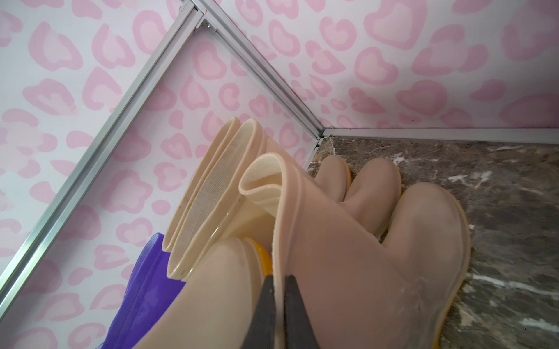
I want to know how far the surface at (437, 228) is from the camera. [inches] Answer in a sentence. The range from the camera to the surface at (437, 228) is 10 inches.
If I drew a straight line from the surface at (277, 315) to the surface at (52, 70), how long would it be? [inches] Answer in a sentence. In the real scene, the surface at (277, 315) and the surface at (52, 70) are separated by 19 inches, point to point.
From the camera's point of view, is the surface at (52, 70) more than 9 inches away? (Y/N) Y.
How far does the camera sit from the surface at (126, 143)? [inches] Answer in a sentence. Along the camera's viewing axis, the surface at (126, 143) is 15 inches out.
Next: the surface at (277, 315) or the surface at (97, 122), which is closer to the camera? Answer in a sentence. The surface at (277, 315) and the surface at (97, 122) differ in depth, and the closer of them is the surface at (277, 315).
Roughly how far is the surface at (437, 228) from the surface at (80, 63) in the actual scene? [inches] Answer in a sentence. The vector from the surface at (437, 228) to the surface at (80, 63) has a length of 23 inches.
